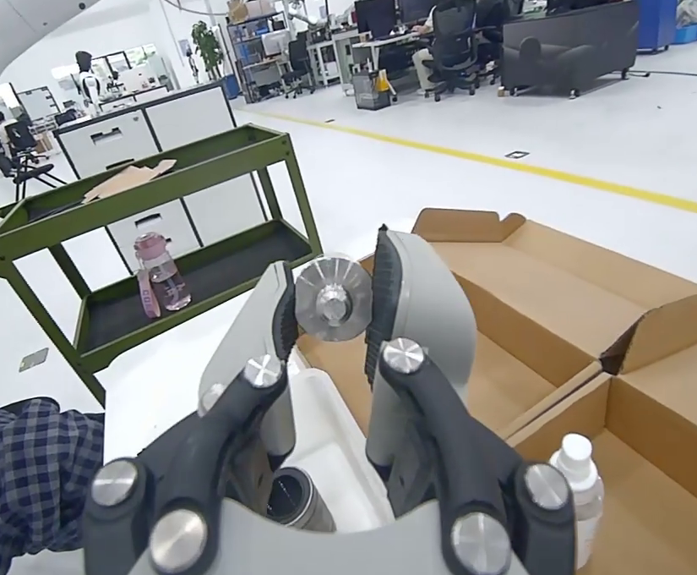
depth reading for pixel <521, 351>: 0.442 meters
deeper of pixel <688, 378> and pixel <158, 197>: Pixel <158, 197>
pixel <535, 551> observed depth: 0.063 meters
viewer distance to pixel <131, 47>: 5.437 meters
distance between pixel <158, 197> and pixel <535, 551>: 0.926 meters
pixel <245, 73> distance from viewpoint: 5.896 meters
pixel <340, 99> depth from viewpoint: 5.685 meters
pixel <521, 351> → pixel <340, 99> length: 5.944 meters
